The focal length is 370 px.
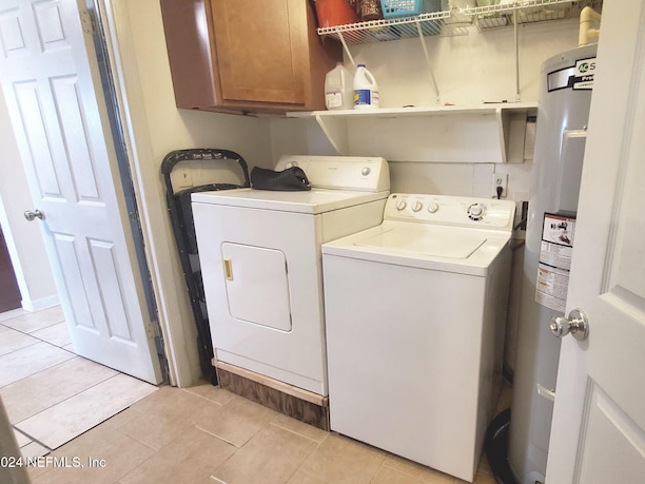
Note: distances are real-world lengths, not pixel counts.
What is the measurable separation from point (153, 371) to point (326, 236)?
133 cm

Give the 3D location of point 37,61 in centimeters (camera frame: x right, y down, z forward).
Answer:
(-142, -90, 183)

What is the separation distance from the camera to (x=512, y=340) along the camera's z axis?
1950 mm

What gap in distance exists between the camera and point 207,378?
2.15 meters

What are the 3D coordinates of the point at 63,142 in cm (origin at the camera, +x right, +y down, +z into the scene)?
(-135, -52, 191)

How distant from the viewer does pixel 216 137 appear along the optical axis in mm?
2099

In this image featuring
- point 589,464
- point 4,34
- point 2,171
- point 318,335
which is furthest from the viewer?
point 2,171

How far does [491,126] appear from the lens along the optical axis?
5.68 feet

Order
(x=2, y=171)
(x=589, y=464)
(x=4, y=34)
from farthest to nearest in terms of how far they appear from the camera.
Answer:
(x=2, y=171) > (x=4, y=34) > (x=589, y=464)

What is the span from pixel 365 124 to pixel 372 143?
11cm

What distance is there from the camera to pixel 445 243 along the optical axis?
1519 millimetres

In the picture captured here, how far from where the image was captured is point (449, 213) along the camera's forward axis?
1741 mm

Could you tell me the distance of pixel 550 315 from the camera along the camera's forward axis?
1.14 m

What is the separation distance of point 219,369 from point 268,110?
4.79ft

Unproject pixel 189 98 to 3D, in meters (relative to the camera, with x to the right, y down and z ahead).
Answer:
(-0.64, -0.69, 1.78)

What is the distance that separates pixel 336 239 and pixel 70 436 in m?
1.57

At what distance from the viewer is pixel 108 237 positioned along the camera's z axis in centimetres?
193

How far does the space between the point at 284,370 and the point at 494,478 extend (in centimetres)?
96

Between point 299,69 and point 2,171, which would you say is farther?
point 2,171

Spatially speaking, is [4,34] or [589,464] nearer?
[589,464]

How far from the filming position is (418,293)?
1.30 metres

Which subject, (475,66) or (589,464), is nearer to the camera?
(589,464)

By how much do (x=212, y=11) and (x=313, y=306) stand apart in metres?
1.31
